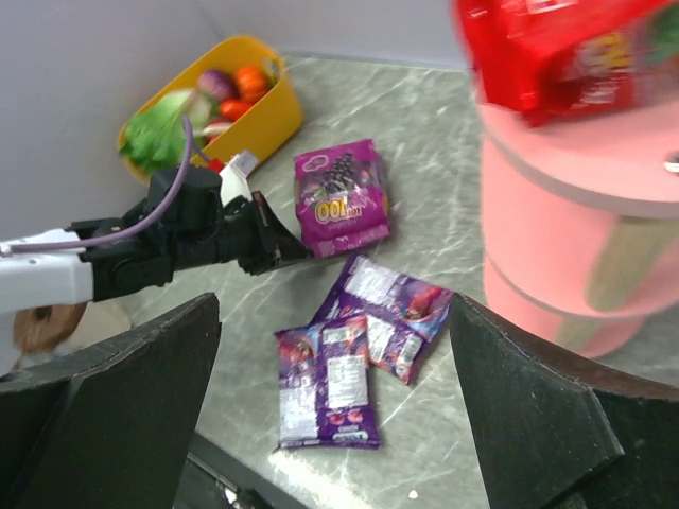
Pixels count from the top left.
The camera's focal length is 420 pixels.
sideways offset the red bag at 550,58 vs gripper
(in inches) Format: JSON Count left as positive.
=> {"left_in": -3.5}
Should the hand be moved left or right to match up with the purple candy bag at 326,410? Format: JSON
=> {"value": "left"}
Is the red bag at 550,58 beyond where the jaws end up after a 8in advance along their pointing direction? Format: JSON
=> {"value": false}
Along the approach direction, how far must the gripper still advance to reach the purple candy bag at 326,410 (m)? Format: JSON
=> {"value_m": 0.097}
